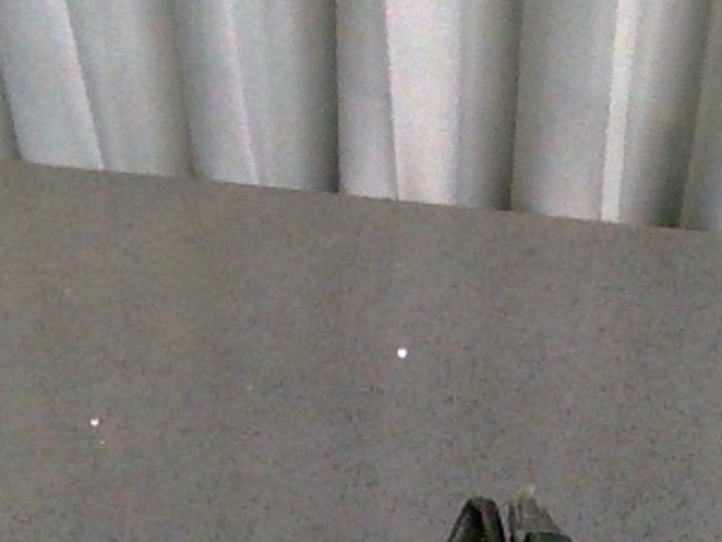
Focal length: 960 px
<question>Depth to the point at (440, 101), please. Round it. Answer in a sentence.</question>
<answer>I'd estimate 70 centimetres.</answer>
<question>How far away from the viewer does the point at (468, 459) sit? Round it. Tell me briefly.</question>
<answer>Maybe 48 centimetres.</answer>
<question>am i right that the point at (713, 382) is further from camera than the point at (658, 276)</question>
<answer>no</answer>
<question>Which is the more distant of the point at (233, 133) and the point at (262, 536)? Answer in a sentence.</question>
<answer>I'd go with the point at (233, 133).</answer>
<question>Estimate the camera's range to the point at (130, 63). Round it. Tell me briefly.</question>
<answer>About 75 centimetres.</answer>
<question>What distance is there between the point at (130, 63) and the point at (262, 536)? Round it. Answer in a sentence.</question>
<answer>I get 44 centimetres.</answer>
